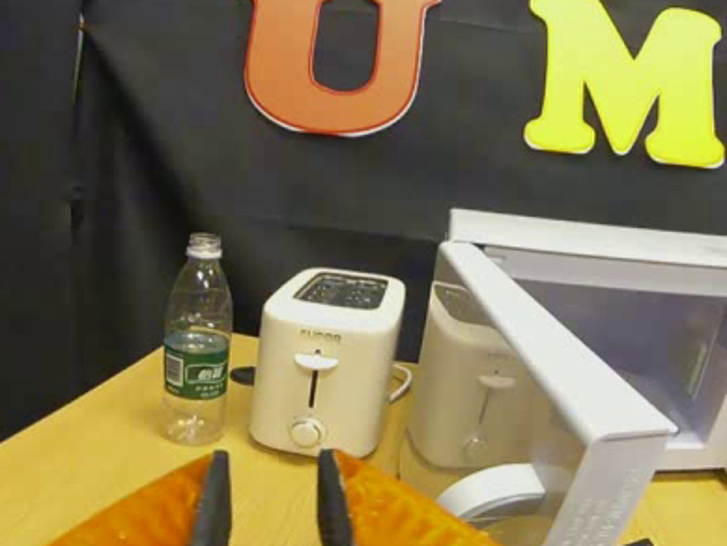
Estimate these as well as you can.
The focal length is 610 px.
The photo places point [148, 49] at a depth of 77.4 centimeters.
Relative to the camera, point [542, 60] sits at a depth of 80.0 centimeters.
The distance between the lens and point [73, 440] is 45.9 centimeters.
The straight-line distance between point [77, 339] and point [591, 131] is 87.3 centimeters.
Point [77, 339] has a depth from the camera of 88.0 centimeters.
In camera coordinates, point [591, 131] has a depth of 81.2 centimeters.
The extra depth of point [382, 255] over point [169, 356] is 38.7 centimeters.
